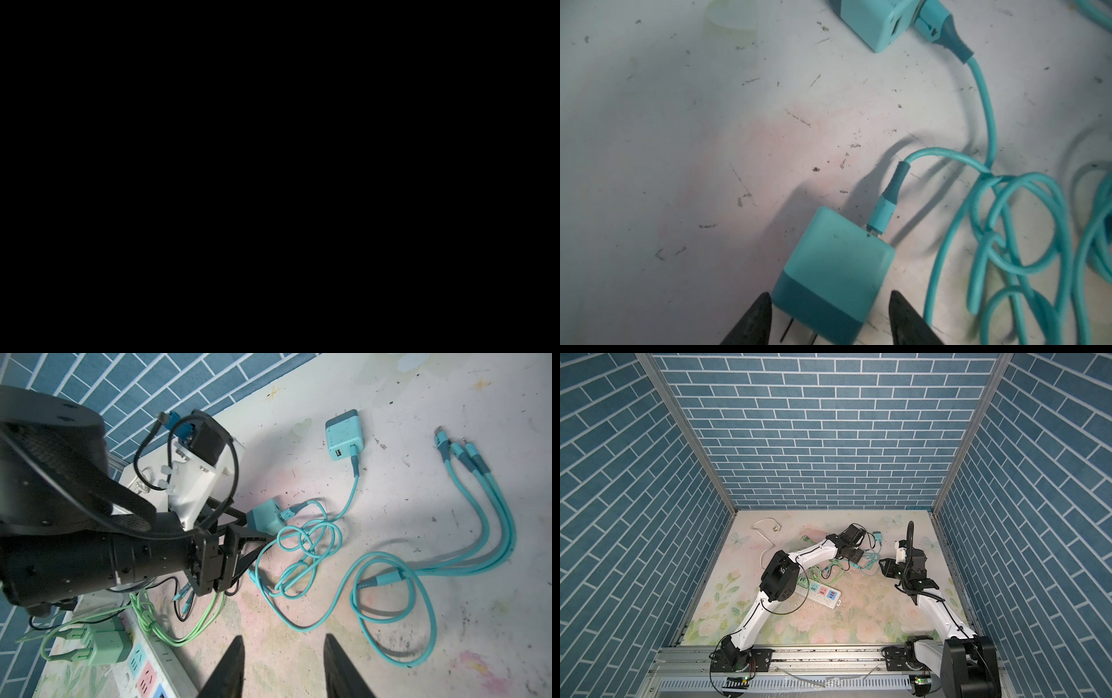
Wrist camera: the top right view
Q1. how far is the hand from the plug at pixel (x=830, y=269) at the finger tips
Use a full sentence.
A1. The plug at pixel (x=830, y=269) lies roughly 2.0 centimeters from the fingertips.

